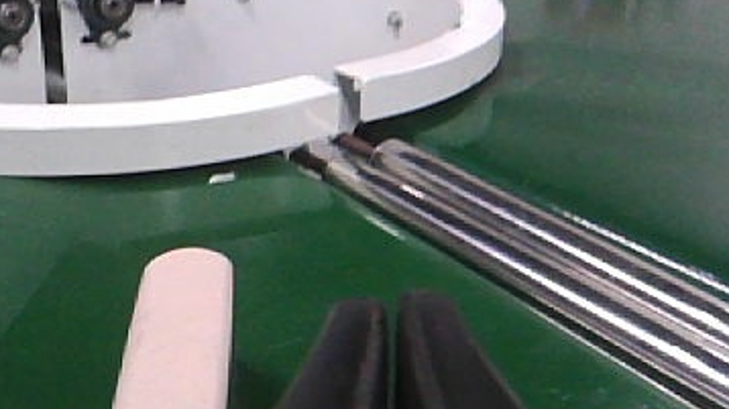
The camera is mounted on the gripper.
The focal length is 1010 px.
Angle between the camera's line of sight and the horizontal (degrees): 26
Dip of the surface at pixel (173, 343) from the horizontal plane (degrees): 7
